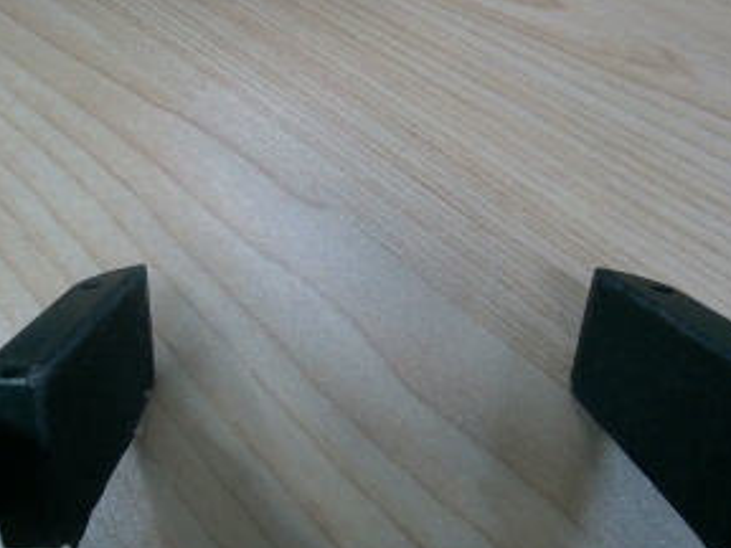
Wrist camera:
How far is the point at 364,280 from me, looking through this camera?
About 11.2 cm.
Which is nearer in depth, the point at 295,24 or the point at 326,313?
The point at 326,313.
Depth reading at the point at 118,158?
About 12.2 cm.
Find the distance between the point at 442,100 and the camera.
About 13.8 cm.
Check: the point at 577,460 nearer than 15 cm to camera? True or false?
True.
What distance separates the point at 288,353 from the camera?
About 10.4 cm.
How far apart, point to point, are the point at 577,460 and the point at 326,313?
About 5.1 cm.
